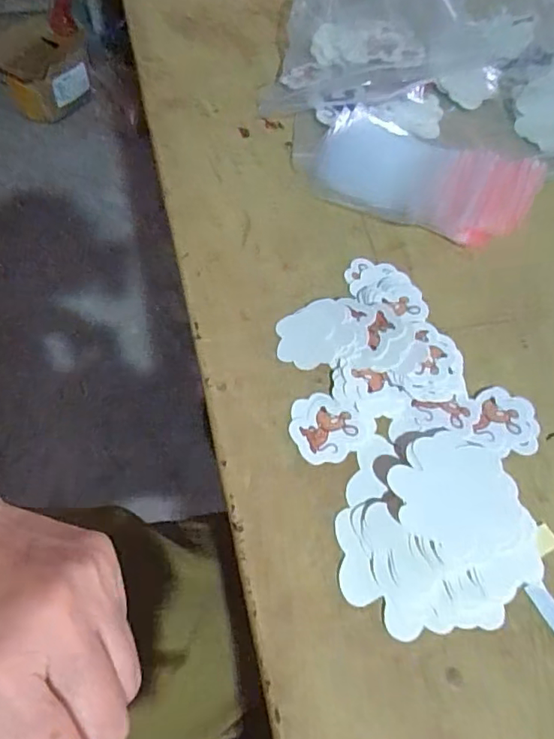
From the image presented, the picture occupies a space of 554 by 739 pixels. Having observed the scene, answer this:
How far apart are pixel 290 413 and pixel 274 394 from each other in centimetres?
1.4

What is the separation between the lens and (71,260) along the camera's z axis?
1.329 meters

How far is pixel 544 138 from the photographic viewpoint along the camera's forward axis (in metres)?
0.428

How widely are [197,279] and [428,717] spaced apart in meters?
0.257

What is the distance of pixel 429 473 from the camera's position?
272 mm

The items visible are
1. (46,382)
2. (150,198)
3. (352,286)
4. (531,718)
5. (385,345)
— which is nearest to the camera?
(531,718)

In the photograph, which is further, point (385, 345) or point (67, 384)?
point (67, 384)

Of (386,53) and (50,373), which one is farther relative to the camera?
(50,373)

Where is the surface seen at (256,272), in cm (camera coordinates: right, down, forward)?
(-1.4, -6.5, 34.5)

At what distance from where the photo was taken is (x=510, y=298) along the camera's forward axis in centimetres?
34.2

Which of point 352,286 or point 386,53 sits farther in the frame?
point 386,53

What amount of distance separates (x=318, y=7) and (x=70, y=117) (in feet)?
4.046

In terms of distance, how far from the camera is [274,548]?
0.258m

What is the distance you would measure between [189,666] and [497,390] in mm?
258

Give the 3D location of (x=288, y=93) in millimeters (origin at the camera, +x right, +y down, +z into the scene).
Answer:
(10, -237, 438)

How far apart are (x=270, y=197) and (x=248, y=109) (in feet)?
0.365

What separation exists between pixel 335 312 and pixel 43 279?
3.858 ft

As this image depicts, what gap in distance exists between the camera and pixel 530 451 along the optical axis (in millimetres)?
294

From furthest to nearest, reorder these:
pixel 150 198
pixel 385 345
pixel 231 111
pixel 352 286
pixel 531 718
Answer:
pixel 150 198 > pixel 231 111 > pixel 352 286 > pixel 385 345 > pixel 531 718

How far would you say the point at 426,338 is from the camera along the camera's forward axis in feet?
1.033

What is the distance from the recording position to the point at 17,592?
0.583ft

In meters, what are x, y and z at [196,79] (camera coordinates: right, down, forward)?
(-0.074, -0.266, 0.465)

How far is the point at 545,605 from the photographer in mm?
254
